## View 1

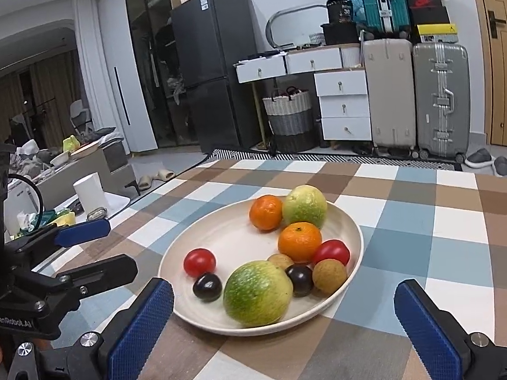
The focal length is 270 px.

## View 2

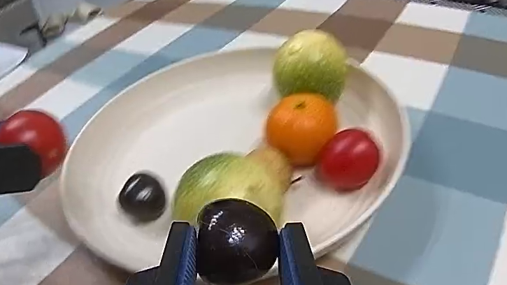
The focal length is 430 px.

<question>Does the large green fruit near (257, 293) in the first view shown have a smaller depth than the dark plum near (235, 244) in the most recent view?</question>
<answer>No.</answer>
